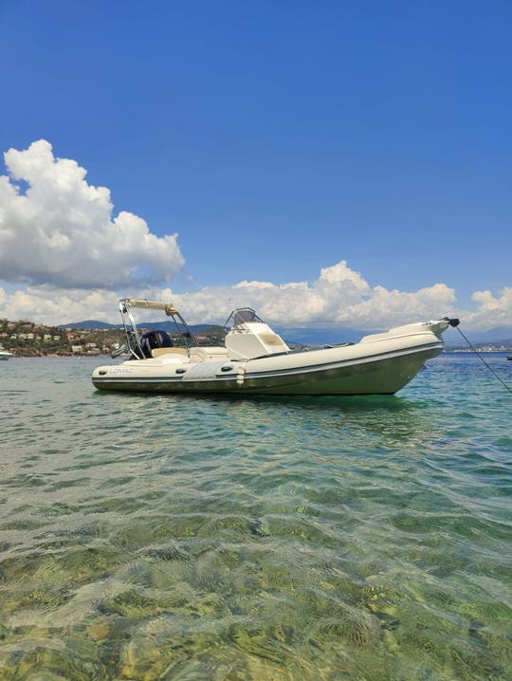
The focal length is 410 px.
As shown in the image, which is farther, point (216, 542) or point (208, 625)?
point (216, 542)

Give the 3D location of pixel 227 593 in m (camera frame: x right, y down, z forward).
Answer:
(-0.19, 1.63, 2.63)

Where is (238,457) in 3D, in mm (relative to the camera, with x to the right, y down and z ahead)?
(-264, 1765, 6129)

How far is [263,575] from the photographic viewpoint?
285 centimetres

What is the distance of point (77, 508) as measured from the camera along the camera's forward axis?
161 inches

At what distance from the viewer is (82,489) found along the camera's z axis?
183 inches

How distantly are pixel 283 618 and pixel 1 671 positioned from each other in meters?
1.45

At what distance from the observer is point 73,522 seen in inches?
148

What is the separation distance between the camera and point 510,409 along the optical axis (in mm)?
10977

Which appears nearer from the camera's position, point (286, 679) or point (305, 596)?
point (286, 679)

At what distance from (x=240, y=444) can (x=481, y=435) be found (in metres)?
4.52

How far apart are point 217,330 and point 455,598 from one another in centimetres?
1273

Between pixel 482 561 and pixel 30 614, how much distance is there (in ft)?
10.1

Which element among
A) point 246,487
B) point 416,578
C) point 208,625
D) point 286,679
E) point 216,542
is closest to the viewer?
point 286,679

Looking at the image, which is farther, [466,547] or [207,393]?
[207,393]

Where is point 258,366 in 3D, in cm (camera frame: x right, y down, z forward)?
(7, 79, 1227)

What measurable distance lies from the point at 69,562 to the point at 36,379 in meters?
26.9

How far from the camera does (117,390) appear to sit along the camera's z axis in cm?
1532

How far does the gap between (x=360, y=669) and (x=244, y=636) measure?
62 centimetres

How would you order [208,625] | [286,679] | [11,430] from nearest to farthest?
[286,679] → [208,625] → [11,430]

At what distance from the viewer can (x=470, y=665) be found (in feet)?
6.65

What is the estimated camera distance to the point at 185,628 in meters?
2.28

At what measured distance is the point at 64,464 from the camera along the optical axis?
576cm
